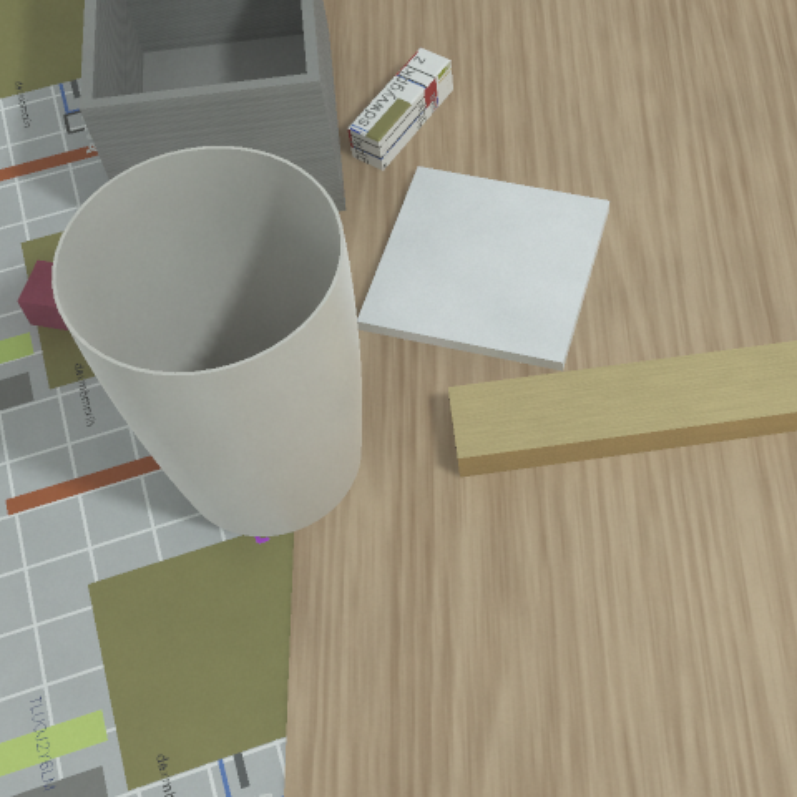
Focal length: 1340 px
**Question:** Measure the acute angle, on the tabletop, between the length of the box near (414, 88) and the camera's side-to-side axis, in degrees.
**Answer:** 56 deg.

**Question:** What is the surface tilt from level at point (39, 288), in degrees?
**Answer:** 0 deg.

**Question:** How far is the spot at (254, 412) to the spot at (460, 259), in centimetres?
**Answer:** 16.1 cm.

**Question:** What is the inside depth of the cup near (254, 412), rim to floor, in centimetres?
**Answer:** 11.6 cm.

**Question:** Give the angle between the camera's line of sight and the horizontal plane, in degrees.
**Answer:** 57 deg.

